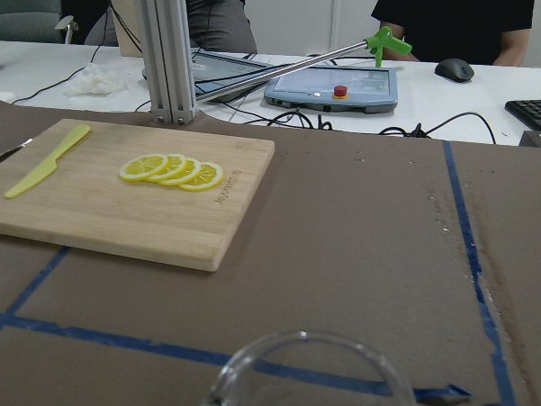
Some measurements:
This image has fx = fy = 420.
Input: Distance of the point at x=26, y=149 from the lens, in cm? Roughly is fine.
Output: 55 cm
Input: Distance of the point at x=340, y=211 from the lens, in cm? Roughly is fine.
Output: 47 cm
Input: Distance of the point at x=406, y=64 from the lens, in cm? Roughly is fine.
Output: 119 cm
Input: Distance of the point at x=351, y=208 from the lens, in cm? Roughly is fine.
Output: 47 cm
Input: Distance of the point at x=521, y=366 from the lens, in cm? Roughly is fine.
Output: 31 cm
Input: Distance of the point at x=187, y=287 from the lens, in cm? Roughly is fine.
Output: 38 cm
